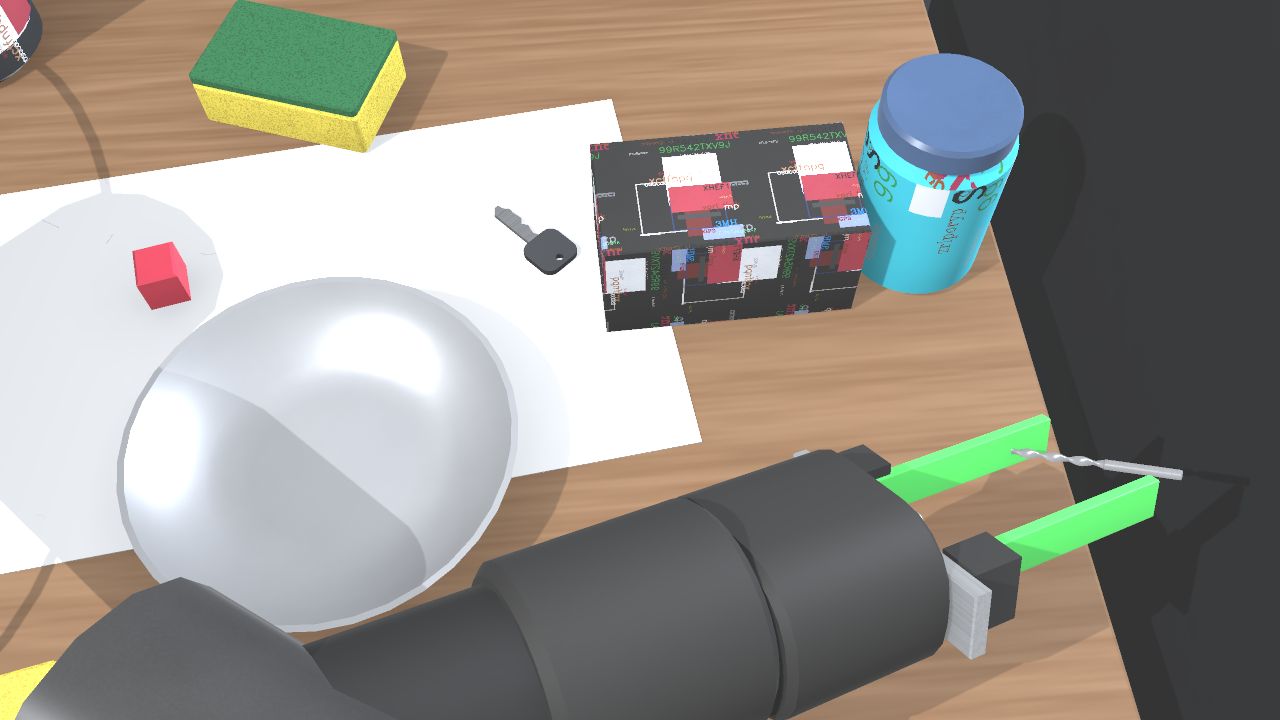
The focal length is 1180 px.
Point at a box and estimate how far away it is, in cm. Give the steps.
Location: (727, 226)
Edge pixels: (596, 238), (866, 212)
Size in pixels = √((866 − 596)² + (238 − 212)²) = 271 px
Actual size ≈ 12.3 cm
Distance from the camera = focal length × actual size ÷ size in pixels = 1180 × 12.3 ÷ 271 = 53.6 cm
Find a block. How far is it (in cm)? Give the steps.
Location: (161, 275)
Edge pixels: (153, 246), (168, 305)
Size in pixels = √((168 − 153)² + (305 − 246)²) = 61 px
Actual size ≈ 2.9 cm
Distance from the camera = focal length × actual size ÷ size in pixels = 1180 × 2.9 ÷ 61 = 56.1 cm
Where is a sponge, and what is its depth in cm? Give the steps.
Location: (300, 75)
Edge pixels: (202, 53), (395, 95)
Size in pixels = √((395 − 202)² + (95 − 53)²) = 198 px
Actual size ≈ 10.3 cm
Distance from the camera = focal length × actual size ÷ size in pixels = 1180 × 10.3 ÷ 198 = 61.4 cm
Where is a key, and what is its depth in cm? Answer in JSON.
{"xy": [540, 244], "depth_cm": 60.4}
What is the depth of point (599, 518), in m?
0.53
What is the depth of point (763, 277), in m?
0.55
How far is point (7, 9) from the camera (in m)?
0.65
